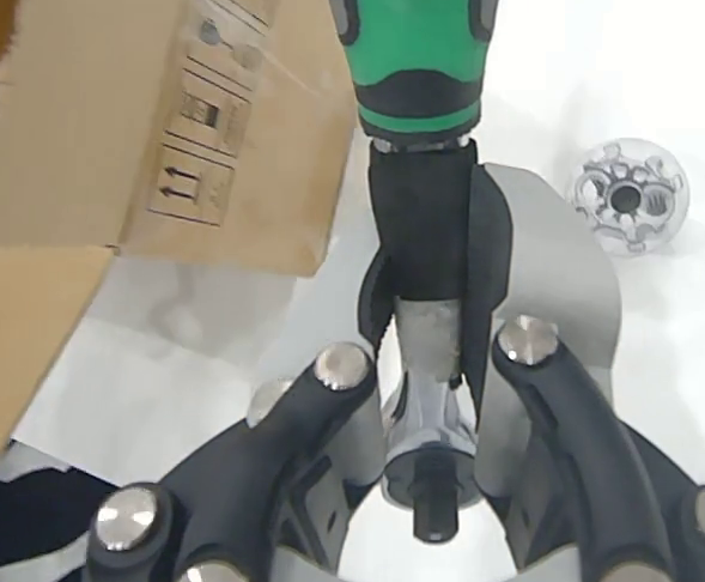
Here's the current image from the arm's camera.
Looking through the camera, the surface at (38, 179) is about 20.2 centimetres away.
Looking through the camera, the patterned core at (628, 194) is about 26.4 centimetres away.
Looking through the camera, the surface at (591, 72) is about 32.0 centimetres away.
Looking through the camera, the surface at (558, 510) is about 7.4 centimetres away.
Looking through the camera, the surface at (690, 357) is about 29.5 centimetres away.
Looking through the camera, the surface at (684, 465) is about 29.8 centimetres away.
